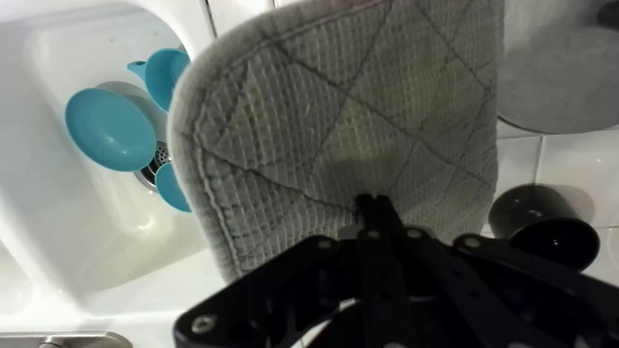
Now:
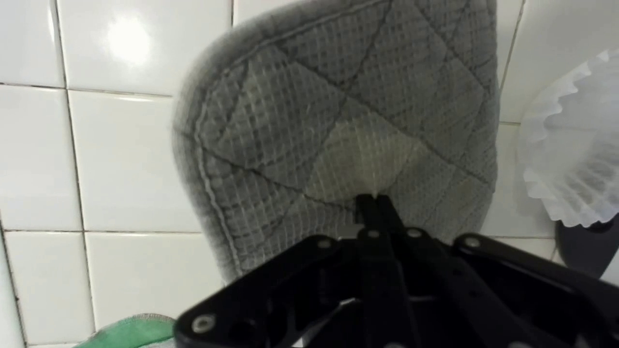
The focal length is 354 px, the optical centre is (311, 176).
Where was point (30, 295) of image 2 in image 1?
hidden
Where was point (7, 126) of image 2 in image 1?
hidden
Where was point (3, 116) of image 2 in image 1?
hidden
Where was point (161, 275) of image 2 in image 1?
hidden
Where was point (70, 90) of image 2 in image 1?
hidden
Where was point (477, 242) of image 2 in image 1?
on the gripper
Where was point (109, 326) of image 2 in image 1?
hidden
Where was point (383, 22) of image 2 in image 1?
moved
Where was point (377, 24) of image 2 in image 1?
moved
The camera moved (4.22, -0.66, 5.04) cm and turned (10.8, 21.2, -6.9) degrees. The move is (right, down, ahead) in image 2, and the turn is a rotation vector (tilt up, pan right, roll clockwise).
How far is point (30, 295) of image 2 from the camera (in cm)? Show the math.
Match in image 1: hidden, so can't triangulate
Depth ≈ 29.5 cm
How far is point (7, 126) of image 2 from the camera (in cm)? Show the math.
Match in image 1: hidden, so can't triangulate
Depth ≈ 24.9 cm
